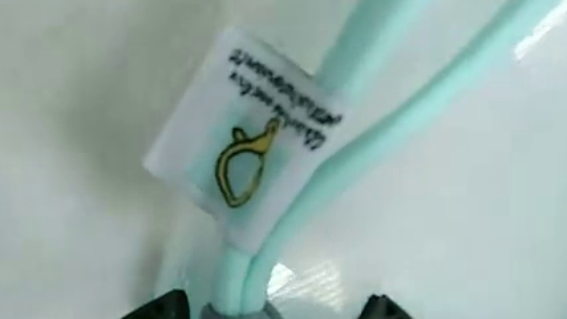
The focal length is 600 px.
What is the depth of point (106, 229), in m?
0.15
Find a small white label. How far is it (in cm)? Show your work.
Location: (248, 130)
Opposite edges: (196, 201), (296, 67)
Size in the image = sqrt((296 - 196)^2 + (201 - 67)^2) = 167 px
Real size ≈ 3.1 cm
Distance from the camera = focal length * real size / size in the image = 600 * 3.1 / 167 = 11.1 cm
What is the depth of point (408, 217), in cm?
15.0
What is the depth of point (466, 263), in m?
0.16
